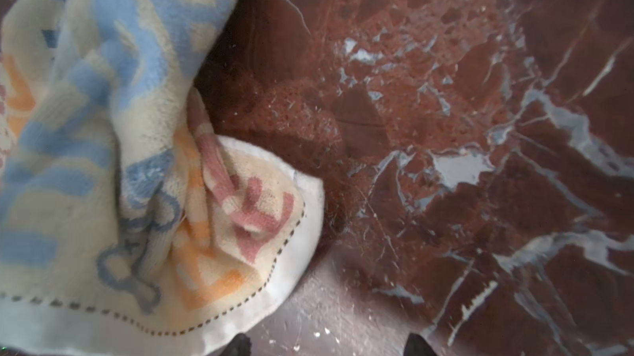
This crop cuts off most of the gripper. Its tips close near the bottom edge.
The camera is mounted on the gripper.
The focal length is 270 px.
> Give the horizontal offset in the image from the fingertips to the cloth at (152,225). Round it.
Left by 8 centimeters
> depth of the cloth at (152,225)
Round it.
Roughly 13 centimeters
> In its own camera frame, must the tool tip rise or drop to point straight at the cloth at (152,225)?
Up
